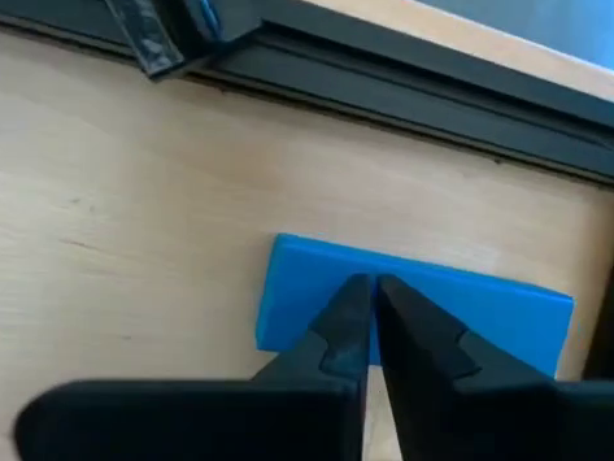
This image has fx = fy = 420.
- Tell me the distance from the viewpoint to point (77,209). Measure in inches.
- 4.5in.
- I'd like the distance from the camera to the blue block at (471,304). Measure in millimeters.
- 116mm.
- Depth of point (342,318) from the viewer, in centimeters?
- 7.8cm.
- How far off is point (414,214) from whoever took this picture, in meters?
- 0.127m.
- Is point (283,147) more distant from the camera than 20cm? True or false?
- False.
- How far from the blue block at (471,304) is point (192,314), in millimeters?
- 79mm.
